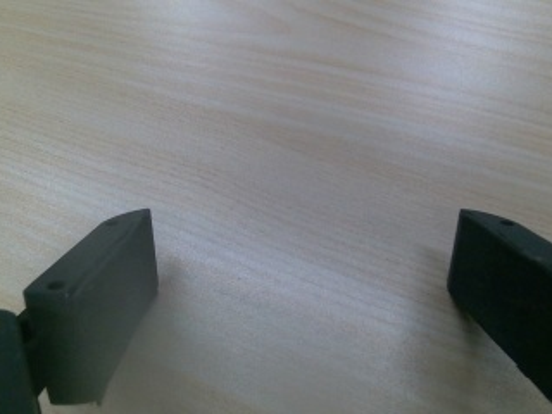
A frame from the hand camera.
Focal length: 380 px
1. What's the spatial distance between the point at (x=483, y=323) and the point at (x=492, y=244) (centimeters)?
1.8
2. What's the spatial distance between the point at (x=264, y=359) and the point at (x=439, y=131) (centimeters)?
9.4
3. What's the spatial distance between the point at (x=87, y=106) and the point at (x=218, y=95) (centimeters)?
4.7
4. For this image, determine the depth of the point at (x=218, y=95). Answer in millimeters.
136
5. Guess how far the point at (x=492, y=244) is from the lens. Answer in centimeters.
7.6
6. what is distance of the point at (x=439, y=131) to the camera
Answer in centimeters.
12.9
